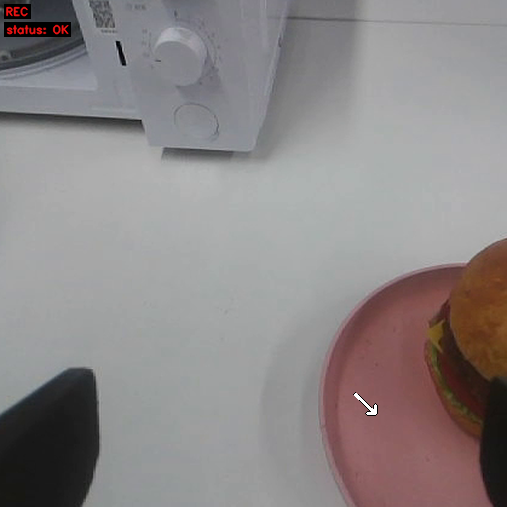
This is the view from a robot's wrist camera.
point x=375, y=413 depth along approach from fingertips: 198 mm
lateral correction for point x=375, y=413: right
